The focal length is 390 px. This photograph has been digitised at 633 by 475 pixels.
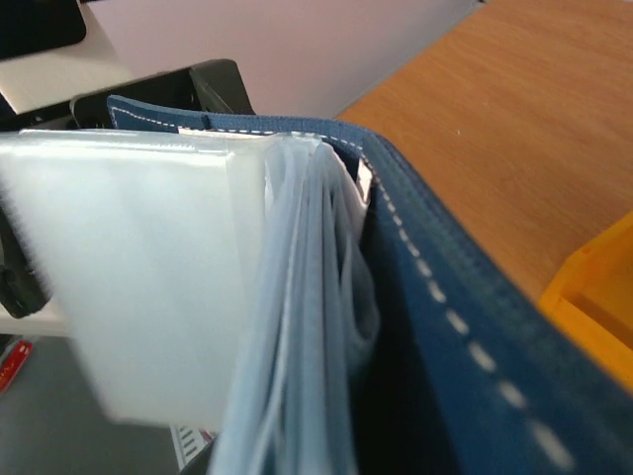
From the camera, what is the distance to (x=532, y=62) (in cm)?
57.2

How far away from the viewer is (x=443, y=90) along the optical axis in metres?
0.619

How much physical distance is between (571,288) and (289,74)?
543 mm

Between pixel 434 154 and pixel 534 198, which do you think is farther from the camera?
pixel 434 154

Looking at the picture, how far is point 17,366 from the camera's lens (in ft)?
2.313

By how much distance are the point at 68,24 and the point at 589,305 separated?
46.3 centimetres

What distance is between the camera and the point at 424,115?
609 mm

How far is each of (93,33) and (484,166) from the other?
1.575ft

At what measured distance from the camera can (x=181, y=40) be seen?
574 mm

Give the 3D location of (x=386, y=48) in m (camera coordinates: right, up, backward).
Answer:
(0.138, 0.354, -0.737)

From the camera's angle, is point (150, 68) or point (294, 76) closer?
point (150, 68)

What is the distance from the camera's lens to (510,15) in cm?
64.2

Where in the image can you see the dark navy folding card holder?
(465, 327)

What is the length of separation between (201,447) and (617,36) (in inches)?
30.63

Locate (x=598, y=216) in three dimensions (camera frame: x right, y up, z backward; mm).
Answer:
(314, 20, -424)

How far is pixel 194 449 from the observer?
48.0 cm

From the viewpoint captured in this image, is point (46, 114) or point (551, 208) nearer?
point (46, 114)

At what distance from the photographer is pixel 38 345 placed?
2.357 feet
